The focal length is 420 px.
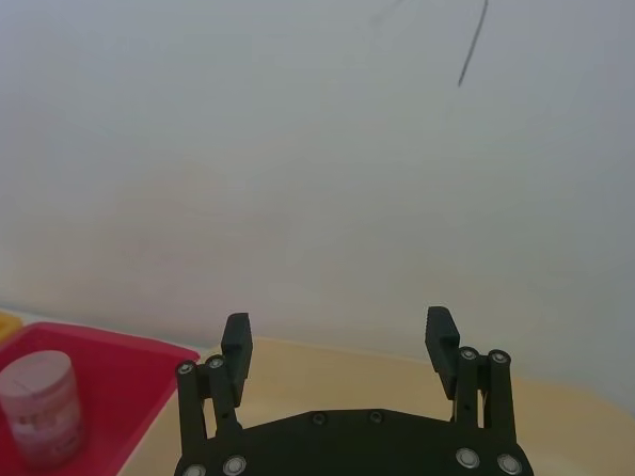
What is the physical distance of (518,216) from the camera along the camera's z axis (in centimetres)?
35.6

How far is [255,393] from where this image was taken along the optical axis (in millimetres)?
398

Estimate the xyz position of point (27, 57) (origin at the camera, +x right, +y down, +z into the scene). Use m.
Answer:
(-0.267, -0.167, 0.383)

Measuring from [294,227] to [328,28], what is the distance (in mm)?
175

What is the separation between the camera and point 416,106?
33.0 cm

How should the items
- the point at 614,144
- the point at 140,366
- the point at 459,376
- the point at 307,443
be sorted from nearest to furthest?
the point at 307,443, the point at 459,376, the point at 614,144, the point at 140,366

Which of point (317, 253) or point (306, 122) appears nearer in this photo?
point (306, 122)

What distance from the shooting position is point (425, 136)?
1.110 feet

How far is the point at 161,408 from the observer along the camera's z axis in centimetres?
31.3

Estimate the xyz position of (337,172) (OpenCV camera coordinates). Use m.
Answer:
(0.018, -0.057, 0.365)

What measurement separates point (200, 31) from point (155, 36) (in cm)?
4.1

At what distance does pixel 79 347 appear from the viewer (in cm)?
38.7

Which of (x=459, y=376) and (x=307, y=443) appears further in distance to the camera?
(x=459, y=376)

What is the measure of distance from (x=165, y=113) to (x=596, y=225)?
388 millimetres

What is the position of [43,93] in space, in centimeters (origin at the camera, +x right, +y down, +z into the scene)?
(-26.2, -13.8, 39.8)

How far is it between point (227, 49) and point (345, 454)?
0.322 m

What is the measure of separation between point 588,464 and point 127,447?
35.1 cm

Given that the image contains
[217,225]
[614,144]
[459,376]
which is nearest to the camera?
[459,376]

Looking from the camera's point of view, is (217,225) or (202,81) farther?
(217,225)

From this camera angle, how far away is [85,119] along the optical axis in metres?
0.401

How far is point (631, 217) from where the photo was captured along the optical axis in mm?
341

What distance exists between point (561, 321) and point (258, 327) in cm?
30.6

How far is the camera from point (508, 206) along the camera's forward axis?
1.159ft
